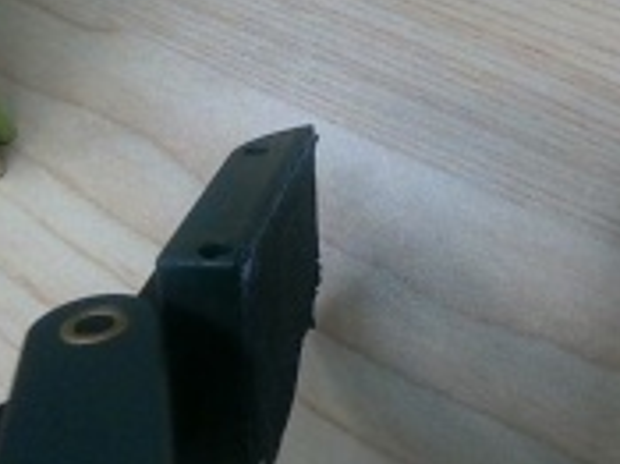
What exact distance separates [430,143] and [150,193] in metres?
0.05

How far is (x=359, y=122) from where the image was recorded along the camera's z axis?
0.13m

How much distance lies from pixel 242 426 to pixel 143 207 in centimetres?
6.2

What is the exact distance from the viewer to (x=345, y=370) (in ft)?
0.36

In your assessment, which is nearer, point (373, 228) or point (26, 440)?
point (26, 440)

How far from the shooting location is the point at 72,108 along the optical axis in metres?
0.14

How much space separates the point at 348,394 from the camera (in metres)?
0.11

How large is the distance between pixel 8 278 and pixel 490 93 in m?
0.08

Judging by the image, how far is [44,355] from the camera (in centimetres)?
6.6

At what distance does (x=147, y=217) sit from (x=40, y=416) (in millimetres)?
71

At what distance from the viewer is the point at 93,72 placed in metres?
0.14

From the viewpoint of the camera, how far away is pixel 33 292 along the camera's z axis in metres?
0.13

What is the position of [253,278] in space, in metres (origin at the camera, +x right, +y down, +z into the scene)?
(-0.005, 0.004, 0.072)

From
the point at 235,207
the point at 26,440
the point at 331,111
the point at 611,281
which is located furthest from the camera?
the point at 331,111

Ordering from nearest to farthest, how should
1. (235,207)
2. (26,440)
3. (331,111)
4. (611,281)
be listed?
1. (26,440)
2. (235,207)
3. (611,281)
4. (331,111)

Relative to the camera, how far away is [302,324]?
4.03 inches

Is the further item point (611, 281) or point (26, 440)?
point (611, 281)

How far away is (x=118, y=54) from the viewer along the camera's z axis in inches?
5.69

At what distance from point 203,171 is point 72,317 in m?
0.06

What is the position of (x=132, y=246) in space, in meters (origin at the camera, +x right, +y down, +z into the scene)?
(-0.027, 0.002, 0.127)

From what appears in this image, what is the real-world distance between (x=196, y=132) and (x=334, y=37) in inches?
1.16

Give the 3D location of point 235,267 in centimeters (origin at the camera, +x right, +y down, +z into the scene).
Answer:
(-0.6, 0.3, 6.9)

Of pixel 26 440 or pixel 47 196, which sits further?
pixel 47 196
